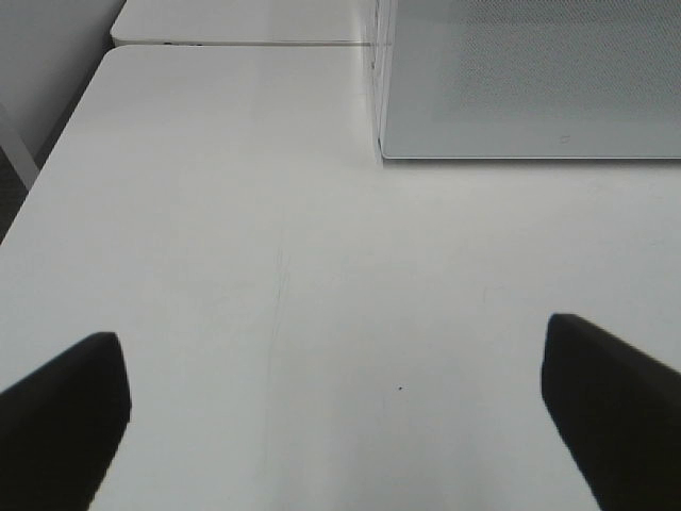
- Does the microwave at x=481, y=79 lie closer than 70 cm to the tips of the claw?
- yes
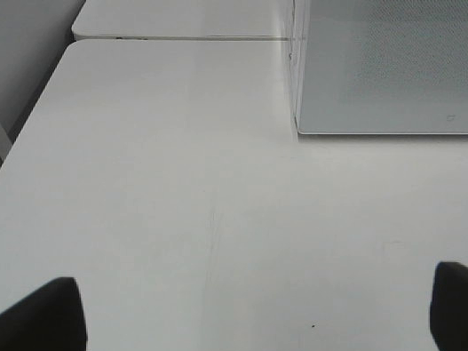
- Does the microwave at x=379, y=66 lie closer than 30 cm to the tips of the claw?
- no
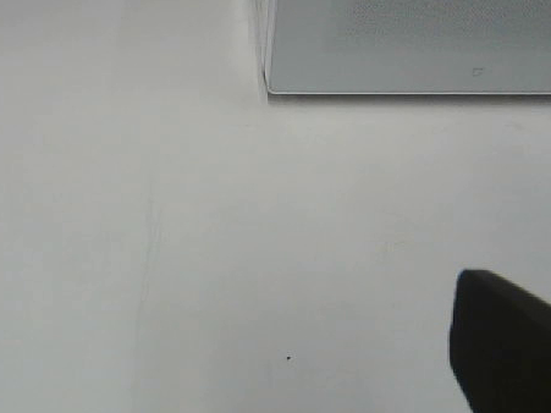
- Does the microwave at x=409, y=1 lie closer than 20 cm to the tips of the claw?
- no
